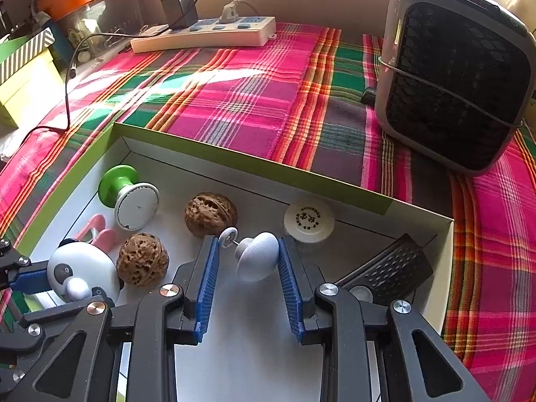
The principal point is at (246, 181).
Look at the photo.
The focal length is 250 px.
How many centimetres is the white panda-face toy from the camera along each axis? The axes are x right, y down, z forward; give signed x, y, z. [-8.8, 4.9, 10.5]
